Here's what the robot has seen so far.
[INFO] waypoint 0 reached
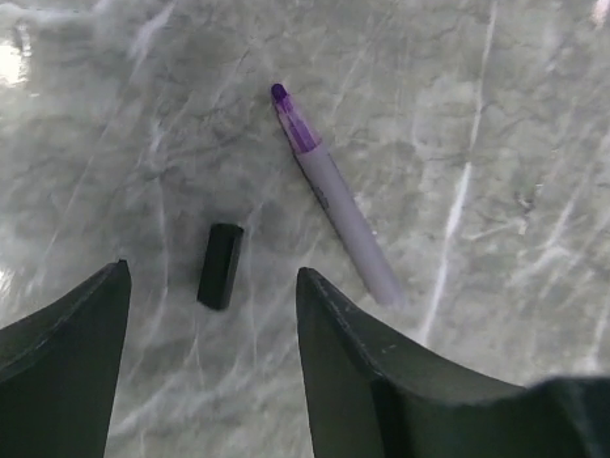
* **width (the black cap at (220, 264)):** 1.2 cm.
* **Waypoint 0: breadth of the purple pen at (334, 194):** 1.1 cm.
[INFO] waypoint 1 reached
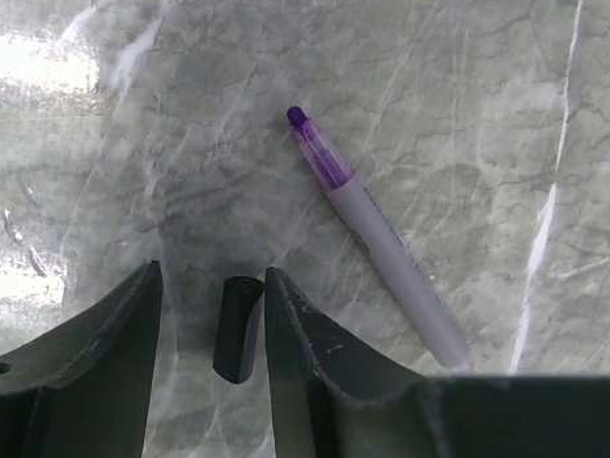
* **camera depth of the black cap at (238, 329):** 15.4 cm.
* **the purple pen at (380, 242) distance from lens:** 15.2 cm.
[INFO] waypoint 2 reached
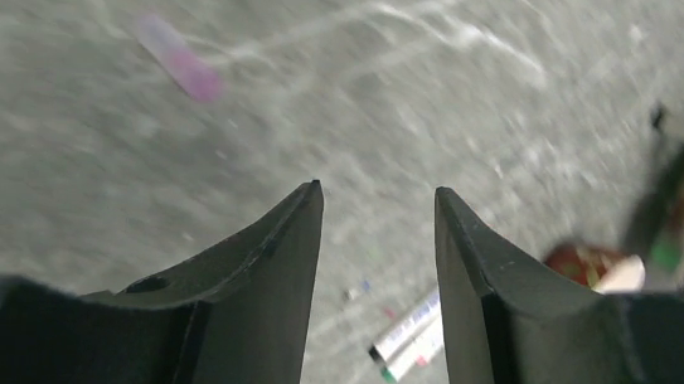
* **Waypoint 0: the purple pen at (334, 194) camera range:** 18.8 cm.
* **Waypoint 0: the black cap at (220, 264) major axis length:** 3.3 cm.
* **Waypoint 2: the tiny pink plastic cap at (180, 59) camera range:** 19.2 cm.
